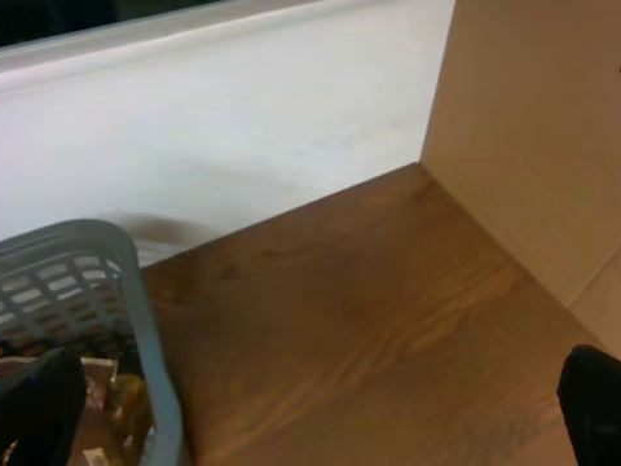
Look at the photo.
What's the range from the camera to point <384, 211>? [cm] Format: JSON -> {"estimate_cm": 81.9}
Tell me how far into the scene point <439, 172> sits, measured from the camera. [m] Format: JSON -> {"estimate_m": 0.853}
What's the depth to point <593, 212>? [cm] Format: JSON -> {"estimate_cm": 56.0}
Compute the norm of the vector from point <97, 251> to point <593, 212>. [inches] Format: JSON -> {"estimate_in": 24.8}
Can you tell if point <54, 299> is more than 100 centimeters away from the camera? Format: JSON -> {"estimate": false}
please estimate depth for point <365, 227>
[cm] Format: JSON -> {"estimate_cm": 79.6}
